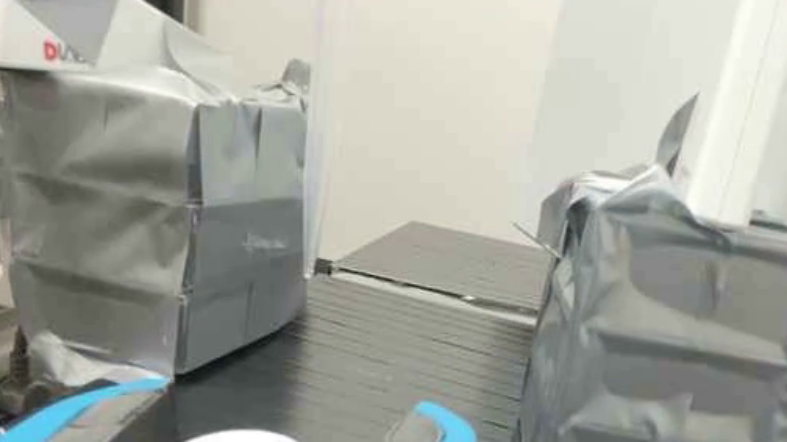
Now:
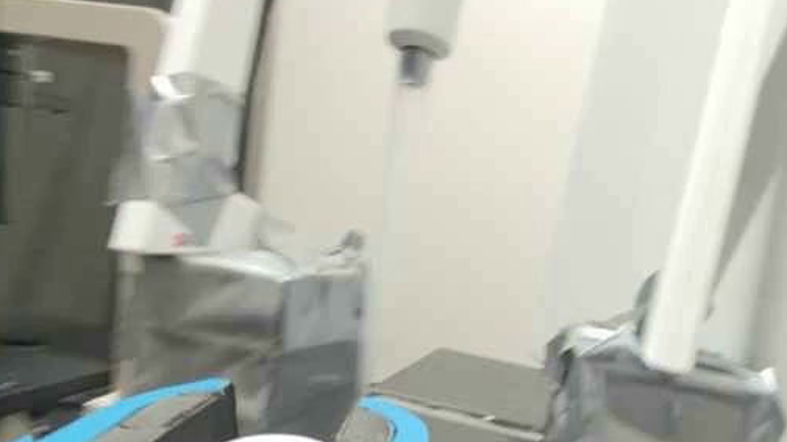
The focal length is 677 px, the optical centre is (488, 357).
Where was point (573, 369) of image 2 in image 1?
[587, 226]
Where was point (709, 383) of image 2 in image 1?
[768, 242]
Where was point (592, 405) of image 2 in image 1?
[611, 272]
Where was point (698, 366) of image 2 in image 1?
[752, 221]
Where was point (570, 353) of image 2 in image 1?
[582, 205]
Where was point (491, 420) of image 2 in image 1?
[472, 301]
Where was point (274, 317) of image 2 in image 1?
[186, 159]
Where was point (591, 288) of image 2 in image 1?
[591, 140]
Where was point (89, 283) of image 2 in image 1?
out of view
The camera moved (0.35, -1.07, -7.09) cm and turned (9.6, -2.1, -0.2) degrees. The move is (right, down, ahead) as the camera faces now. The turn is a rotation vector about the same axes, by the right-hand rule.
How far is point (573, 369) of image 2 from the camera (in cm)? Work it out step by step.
Match in image 1: (587, 226)
Lens distortion: small
With the camera's turn undone = (587, 226) rotated by (-9.6, 2.1, 0.2) degrees = (611, 341)
Shift in x = 611 - 573 = 38 px
Pixels from centre = 611 - 488 = 123 px
Depth = (focal length × move right - pixels from centre × move ahead) / shift = (677 × 0.35 - 123 × (-7.09)) / 38 = (236.95 - (-872.07)) / 38 = 1109.02 / 38 = 29.2 cm
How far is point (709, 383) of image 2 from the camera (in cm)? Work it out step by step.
Match in image 1: (768, 242)
Lens distortion: small
With the camera's turn undone = (768, 242) rotated by (-9.6, 2.1, 0.2) degrees = (794, 357)
Shift in x = 794 - 709 = 85 px
Pixels from centre = 794 - 488 = 306 px
Depth = (focal length × move right - pixels from centre × move ahead) / shift = (677 × 0.35 - 306 × (-7.09)) / 85 = (236.95 - (-2169.54)) / 85 = 2406.49 / 85 = 28.3 cm
